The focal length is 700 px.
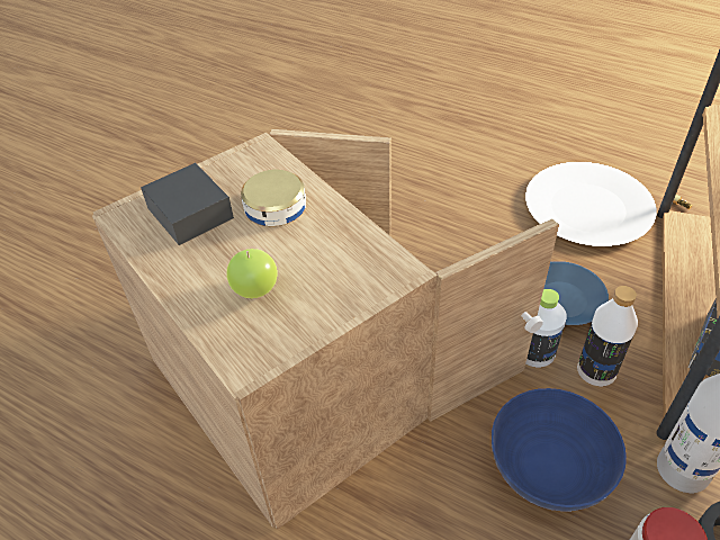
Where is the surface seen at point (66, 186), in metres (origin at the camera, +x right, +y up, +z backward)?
(-0.644, 0.184, -1.528)

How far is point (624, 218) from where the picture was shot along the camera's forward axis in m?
1.396

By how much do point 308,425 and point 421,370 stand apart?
0.197 metres

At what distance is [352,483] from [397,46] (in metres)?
1.267

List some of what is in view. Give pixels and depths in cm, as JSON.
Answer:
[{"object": "can", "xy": [273, 197], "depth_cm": 91.3}, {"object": "plate", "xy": [592, 203], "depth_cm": 143.1}, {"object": "bottle", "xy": [609, 339], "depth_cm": 104.8}]

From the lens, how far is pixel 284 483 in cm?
91.9

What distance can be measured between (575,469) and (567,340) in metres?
0.245

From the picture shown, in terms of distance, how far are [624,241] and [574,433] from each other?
0.446 metres

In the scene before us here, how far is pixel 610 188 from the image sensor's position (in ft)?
4.782

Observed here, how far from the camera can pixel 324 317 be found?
81.7 cm

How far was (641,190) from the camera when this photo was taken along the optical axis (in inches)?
56.37

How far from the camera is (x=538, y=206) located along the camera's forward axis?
1415 millimetres

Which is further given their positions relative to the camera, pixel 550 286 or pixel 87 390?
pixel 550 286

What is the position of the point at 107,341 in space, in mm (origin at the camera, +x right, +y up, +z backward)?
(-447, -126, -1229)

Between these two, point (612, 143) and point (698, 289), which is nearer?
point (698, 289)

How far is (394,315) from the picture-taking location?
84.7cm

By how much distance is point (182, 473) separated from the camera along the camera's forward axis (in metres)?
1.052

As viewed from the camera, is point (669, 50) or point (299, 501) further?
point (669, 50)
